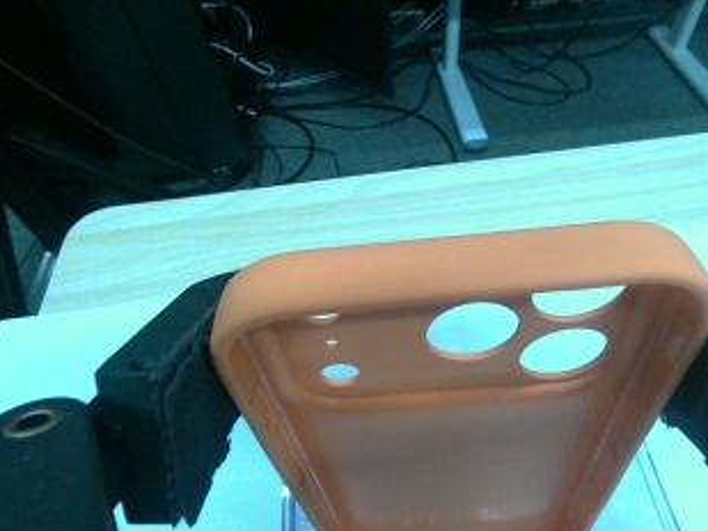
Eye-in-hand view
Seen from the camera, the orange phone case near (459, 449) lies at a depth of 4.0 inches.
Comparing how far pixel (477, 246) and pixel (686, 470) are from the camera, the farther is pixel (686, 470).
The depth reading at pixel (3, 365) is 10.2 inches.
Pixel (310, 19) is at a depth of 52.8 inches.
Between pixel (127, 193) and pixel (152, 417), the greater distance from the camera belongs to pixel (127, 193).
